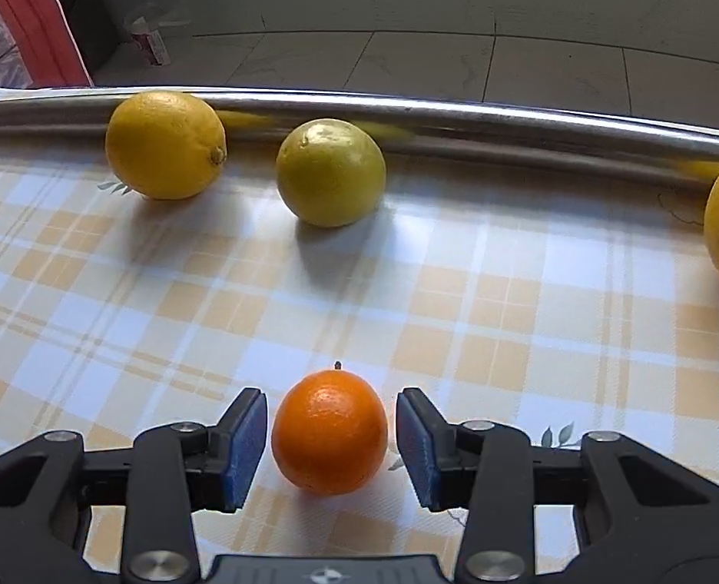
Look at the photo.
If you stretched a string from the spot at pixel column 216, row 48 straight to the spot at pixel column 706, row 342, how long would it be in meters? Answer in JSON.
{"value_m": 1.452}
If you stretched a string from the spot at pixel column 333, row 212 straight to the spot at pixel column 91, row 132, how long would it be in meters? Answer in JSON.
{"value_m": 0.191}
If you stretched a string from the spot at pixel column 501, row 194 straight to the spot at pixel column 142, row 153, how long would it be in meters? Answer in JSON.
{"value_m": 0.165}
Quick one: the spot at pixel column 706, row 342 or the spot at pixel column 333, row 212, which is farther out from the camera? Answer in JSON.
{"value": "spot at pixel column 333, row 212"}
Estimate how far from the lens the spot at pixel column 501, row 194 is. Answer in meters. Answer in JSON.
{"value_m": 0.249}
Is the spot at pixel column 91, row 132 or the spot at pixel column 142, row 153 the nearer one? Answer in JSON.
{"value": "spot at pixel column 142, row 153"}
